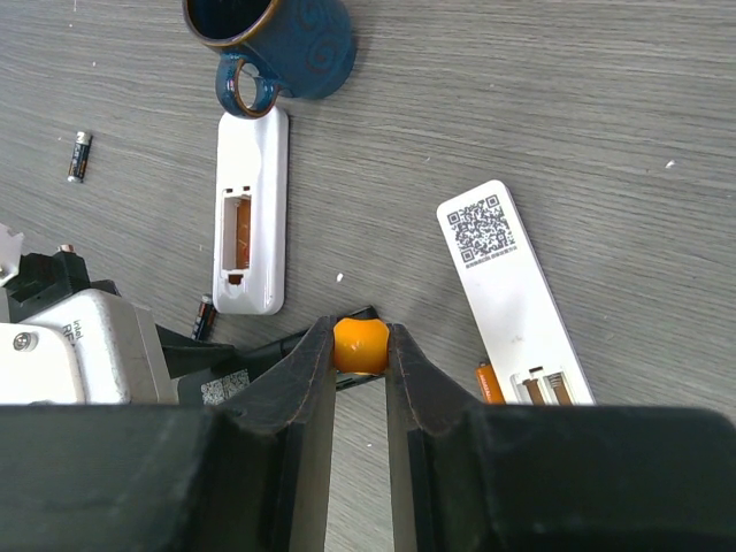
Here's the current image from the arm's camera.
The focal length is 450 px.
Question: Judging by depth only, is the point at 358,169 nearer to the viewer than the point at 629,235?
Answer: no

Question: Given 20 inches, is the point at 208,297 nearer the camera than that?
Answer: yes

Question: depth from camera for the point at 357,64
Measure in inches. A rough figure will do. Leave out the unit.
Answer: 11

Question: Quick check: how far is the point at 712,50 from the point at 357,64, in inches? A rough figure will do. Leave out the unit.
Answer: 7

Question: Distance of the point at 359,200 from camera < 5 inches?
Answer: no

